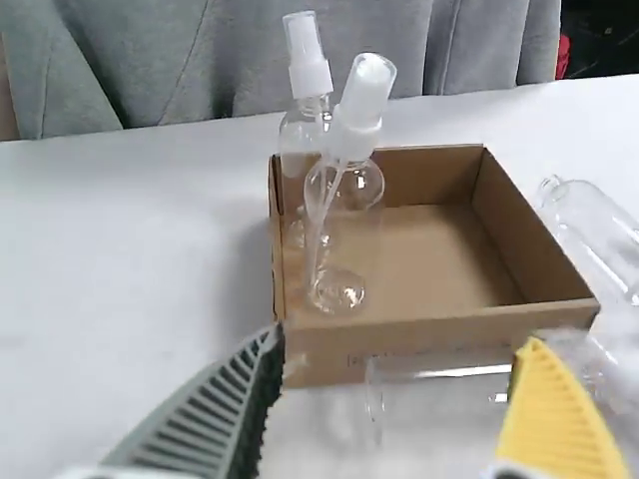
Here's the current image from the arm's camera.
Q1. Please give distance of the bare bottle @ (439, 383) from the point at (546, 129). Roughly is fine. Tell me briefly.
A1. approx 308 mm

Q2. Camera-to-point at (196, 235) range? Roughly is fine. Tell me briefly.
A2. Somewhere near 331 mm.

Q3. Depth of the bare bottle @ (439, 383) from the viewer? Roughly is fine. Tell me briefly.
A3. 242 mm.

